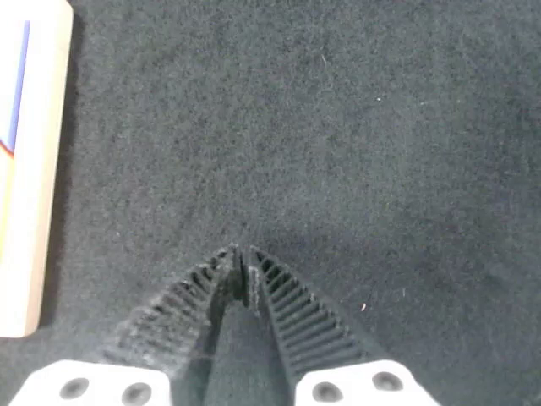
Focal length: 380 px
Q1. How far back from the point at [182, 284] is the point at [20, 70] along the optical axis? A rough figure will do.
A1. 3 cm more distance.

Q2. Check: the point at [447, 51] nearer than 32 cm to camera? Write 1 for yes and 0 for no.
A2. 1

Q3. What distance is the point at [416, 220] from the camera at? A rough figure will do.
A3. Roughly 14 cm.

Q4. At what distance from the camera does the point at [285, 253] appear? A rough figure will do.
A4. Somewhere near 14 cm.

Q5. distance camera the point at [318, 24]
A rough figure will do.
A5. About 14 cm.

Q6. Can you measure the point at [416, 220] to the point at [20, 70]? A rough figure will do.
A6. About 15 cm.

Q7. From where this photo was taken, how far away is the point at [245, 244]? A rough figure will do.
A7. 14 cm.

